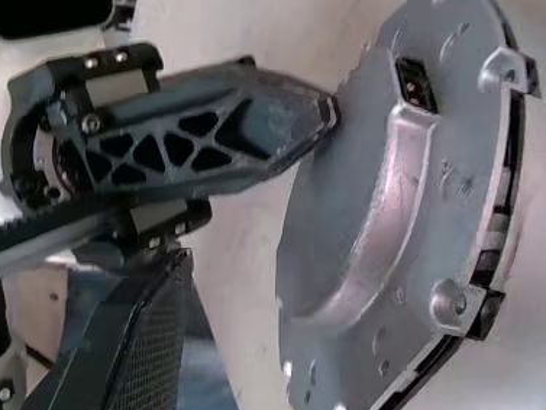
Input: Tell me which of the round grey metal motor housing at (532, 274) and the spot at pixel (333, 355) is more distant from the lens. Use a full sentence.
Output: Checking the round grey metal motor housing at (532, 274) against the spot at pixel (333, 355), the farther from the camera turns out to be the spot at pixel (333, 355).
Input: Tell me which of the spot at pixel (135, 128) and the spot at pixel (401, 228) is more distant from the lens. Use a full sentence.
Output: Checking the spot at pixel (135, 128) against the spot at pixel (401, 228), the farther from the camera turns out to be the spot at pixel (135, 128).
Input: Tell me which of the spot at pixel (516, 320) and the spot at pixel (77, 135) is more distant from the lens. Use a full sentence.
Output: Checking the spot at pixel (516, 320) against the spot at pixel (77, 135), the farther from the camera turns out to be the spot at pixel (77, 135).
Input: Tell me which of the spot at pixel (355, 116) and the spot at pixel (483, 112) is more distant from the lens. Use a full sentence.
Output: Checking the spot at pixel (355, 116) against the spot at pixel (483, 112), the farther from the camera turns out to be the spot at pixel (355, 116).
